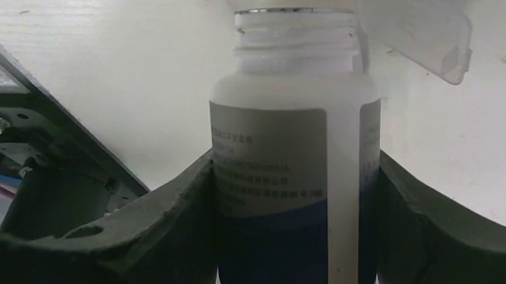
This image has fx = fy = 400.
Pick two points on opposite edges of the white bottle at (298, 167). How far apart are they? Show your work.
True size ≈ 4.6 cm
Edge pixels: (214, 167), (377, 167)
Size in the image = 377 - 214 = 163 px
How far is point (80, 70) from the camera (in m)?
0.204
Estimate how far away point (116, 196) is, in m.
0.340
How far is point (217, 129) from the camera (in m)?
0.110
